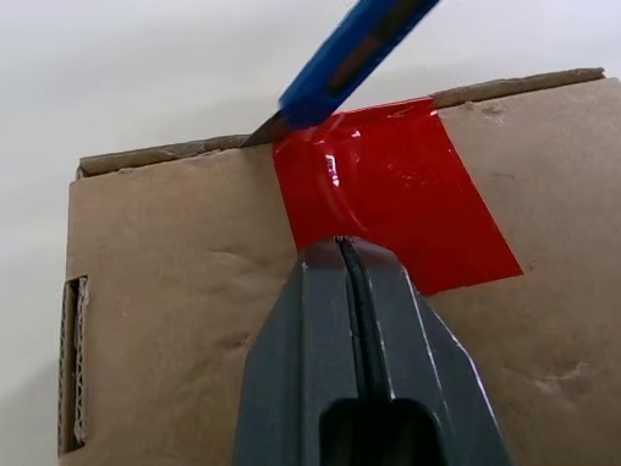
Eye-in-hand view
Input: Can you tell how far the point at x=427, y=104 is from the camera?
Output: about 12.9 centimeters
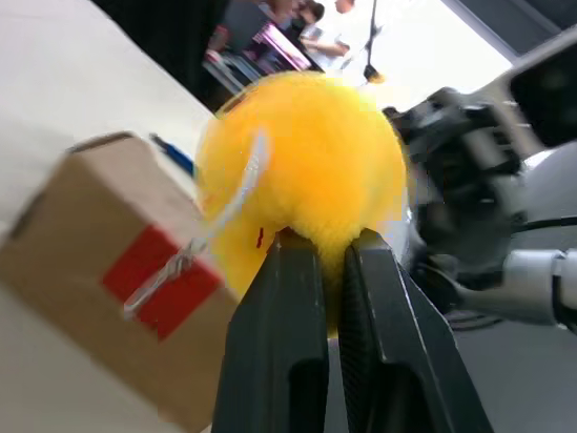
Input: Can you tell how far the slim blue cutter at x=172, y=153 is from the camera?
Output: about 38.9 centimeters
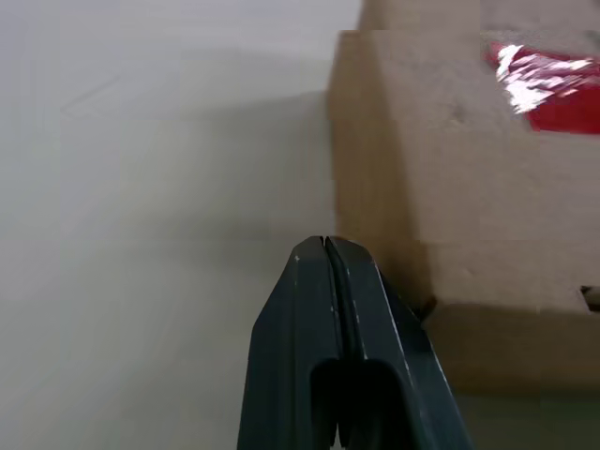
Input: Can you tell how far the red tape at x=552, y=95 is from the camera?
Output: about 10.1 centimeters
